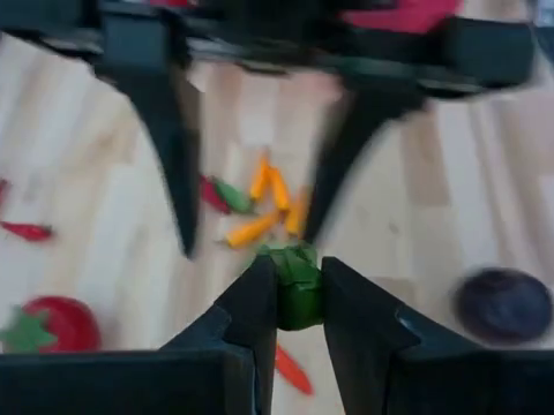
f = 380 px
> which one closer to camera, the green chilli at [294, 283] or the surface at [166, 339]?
the green chilli at [294, 283]
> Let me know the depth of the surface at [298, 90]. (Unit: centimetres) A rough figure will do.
roughly 44 centimeters
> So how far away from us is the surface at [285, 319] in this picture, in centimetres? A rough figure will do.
roughly 10 centimeters
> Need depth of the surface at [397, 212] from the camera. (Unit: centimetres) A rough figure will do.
roughly 36 centimeters
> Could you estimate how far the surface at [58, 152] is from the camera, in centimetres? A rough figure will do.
roughly 41 centimeters
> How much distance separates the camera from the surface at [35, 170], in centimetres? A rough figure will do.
roughly 40 centimeters
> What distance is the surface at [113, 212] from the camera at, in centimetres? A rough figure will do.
roughly 37 centimeters
